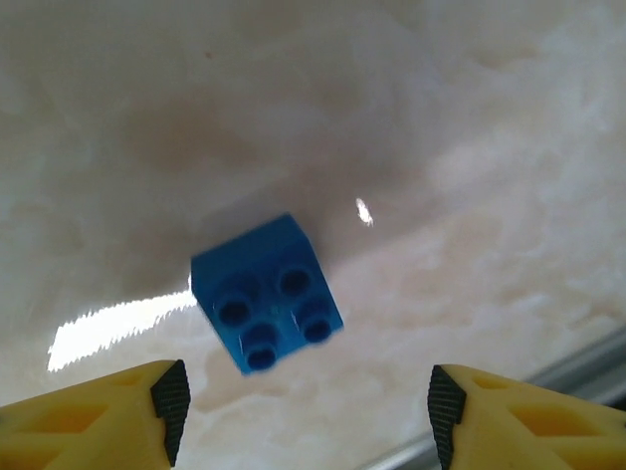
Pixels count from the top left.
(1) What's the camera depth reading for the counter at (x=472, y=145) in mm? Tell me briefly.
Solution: It's about 123mm away.
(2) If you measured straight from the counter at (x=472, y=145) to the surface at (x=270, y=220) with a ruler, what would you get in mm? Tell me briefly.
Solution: About 67mm.
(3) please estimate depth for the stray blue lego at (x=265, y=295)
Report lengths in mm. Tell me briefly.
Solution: 98mm.
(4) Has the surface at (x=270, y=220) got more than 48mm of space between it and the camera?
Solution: yes
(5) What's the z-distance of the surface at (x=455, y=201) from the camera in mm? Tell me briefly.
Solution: Its depth is about 129mm.
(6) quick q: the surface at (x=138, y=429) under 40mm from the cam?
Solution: no
